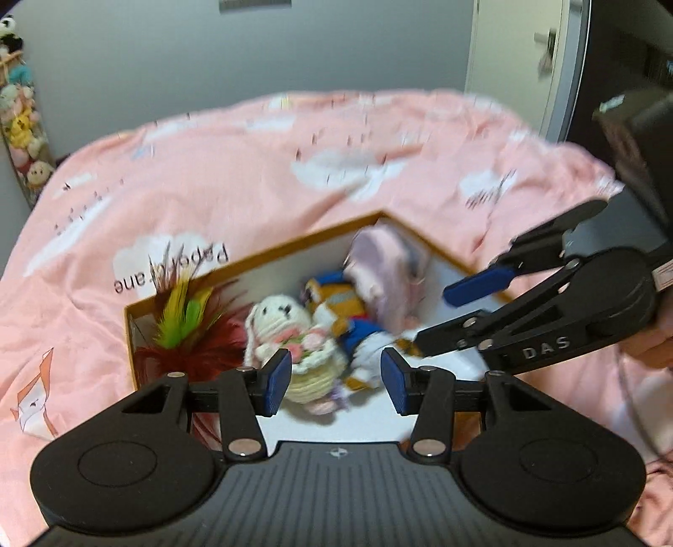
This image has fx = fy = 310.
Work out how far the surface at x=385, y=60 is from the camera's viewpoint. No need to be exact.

About 6 ft.

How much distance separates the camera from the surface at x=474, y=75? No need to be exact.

Somewhere near 6 ft.

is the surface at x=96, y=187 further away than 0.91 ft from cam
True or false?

true

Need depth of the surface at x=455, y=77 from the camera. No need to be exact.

Somewhere near 7 ft.

